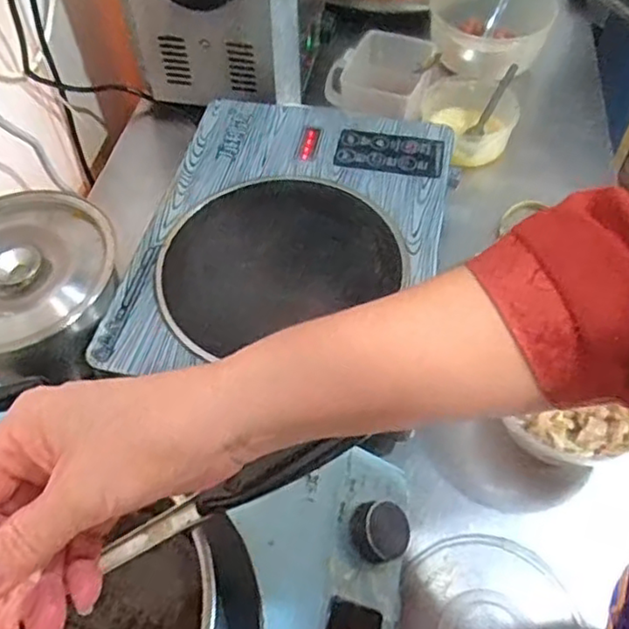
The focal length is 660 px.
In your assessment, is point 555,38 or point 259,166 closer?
point 259,166

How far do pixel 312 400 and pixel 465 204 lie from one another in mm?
543

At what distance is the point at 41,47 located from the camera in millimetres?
752

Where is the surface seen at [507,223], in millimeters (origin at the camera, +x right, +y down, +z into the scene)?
(204, -97, 696)

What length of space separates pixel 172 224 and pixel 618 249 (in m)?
0.471

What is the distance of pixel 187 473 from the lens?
26.2 centimetres

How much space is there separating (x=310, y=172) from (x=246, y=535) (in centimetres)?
37.7

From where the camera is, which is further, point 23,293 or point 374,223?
point 374,223

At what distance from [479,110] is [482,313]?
651 millimetres

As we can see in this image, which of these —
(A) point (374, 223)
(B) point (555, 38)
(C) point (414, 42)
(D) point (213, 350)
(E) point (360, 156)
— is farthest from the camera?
(B) point (555, 38)

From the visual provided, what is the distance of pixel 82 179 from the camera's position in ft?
3.008

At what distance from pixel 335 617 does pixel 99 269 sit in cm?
35.8

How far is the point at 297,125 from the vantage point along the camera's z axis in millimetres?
742

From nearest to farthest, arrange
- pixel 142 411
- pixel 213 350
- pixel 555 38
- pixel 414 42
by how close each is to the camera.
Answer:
1. pixel 142 411
2. pixel 213 350
3. pixel 414 42
4. pixel 555 38

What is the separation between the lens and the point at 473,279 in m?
0.283

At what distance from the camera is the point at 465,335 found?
0.269 meters

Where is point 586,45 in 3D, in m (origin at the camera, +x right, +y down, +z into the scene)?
(0.474, -0.468, 1.114)

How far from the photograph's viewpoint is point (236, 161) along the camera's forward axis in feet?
2.331

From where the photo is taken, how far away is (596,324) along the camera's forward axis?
26.8 cm

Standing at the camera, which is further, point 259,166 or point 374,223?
point 259,166

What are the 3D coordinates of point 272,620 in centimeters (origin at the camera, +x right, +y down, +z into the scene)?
(-2.7, 19.5, 44.7)

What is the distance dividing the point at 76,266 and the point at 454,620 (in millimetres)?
437

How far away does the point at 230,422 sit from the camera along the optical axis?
26.0 cm
